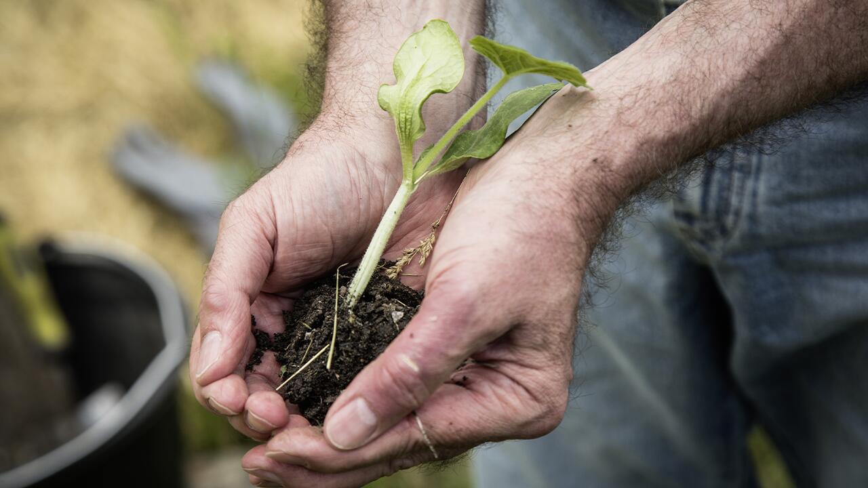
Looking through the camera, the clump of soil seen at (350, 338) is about 37.3 cm away.
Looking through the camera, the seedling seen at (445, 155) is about 39.2 cm away.
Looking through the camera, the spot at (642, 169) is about 36.8 cm away.
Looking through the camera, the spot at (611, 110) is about 36.6 cm away.
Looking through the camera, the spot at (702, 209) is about 40.7 cm away.
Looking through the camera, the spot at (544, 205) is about 35.2 cm away.
